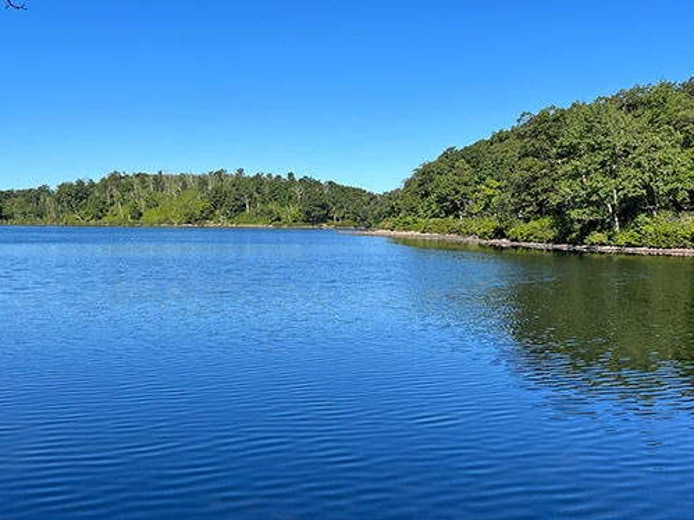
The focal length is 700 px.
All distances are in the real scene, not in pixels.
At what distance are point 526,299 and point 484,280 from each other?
11.1 metres

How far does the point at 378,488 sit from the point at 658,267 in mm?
50015

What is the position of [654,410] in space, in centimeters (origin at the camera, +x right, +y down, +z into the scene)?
(692, 343, 1615)

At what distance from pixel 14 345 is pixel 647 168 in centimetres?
7275

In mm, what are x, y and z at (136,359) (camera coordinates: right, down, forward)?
(-6411, 3041, 20979)

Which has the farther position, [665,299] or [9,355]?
[665,299]

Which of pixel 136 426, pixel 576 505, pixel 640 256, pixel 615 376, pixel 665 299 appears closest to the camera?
pixel 576 505

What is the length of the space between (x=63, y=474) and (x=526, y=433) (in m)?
8.94

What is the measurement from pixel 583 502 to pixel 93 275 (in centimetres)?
4645

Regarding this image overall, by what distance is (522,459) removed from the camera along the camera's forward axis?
12746 mm

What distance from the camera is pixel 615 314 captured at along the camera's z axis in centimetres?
3073

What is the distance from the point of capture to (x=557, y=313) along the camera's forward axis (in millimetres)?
31530

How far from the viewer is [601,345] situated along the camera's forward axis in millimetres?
24036

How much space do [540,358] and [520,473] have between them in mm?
10657

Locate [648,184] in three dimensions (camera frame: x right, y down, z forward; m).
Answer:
(32.86, -8.15, 79.40)

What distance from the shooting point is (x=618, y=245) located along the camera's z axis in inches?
3168

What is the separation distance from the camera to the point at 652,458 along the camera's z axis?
1291 cm

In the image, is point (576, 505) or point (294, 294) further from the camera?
point (294, 294)

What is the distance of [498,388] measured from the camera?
18217 mm

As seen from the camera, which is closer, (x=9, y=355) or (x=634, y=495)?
(x=634, y=495)

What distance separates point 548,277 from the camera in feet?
160

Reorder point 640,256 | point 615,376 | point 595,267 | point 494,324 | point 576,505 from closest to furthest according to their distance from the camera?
point 576,505, point 615,376, point 494,324, point 595,267, point 640,256

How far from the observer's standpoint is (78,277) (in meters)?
50.1
